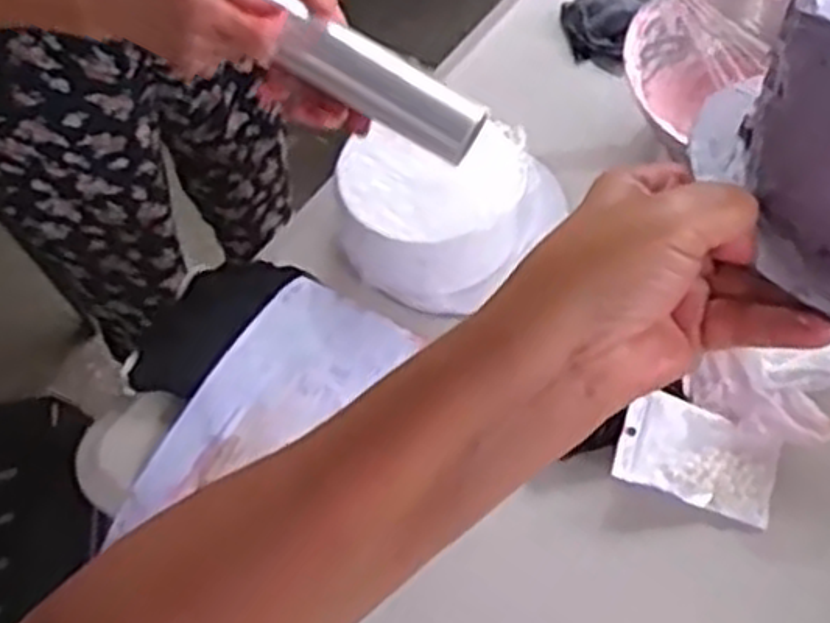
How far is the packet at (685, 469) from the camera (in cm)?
81.8
